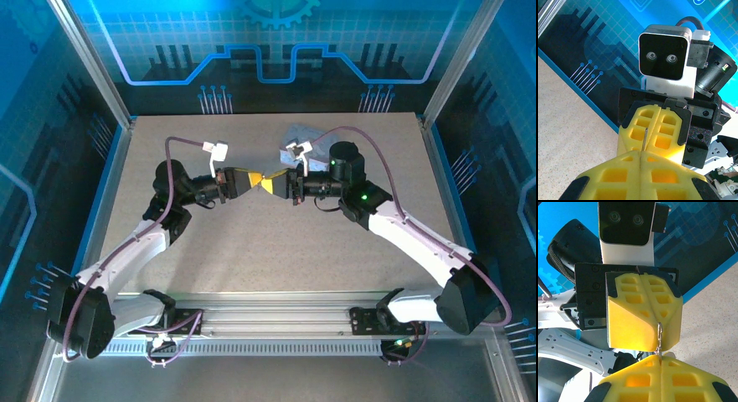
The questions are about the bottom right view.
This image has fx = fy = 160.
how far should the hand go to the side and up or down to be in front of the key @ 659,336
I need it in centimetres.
left by 0; up by 2
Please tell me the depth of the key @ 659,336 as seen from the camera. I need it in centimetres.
8
